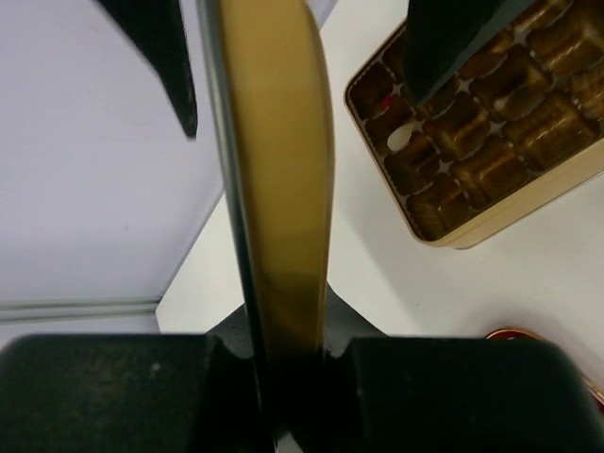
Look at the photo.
distant one of the surface at (508, 35), the surface at (182, 281) = surface at (182, 281)
depth of the surface at (579, 134) (cm) = 24.5
measured distance the surface at (518, 257) to the surface at (182, 281) (cm) = 57.3
deeper object, the surface at (518, 257) vs the surface at (23, 32) = surface at (23, 32)
the surface at (479, 121) depth (cm) = 28.3
distance the surface at (467, 264) to the surface at (479, 121) (cm) = 11.4
the surface at (467, 264) range from camera (cm) = 30.5
true distance the surface at (579, 134) to the surface at (508, 35) (cm) = 8.7
